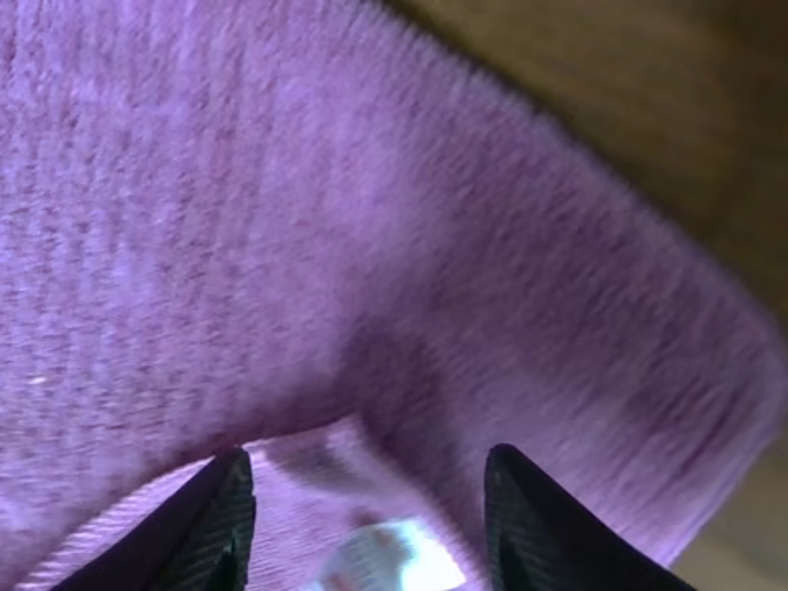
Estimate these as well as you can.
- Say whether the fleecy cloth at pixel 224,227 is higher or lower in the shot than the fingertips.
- higher
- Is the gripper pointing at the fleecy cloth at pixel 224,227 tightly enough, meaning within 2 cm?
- no
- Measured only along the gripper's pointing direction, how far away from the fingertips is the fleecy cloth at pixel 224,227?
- approximately 1.9 in
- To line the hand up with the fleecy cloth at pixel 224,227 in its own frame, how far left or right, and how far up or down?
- 1.3 in to the left, 1.3 in up
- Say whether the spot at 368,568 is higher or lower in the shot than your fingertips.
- lower
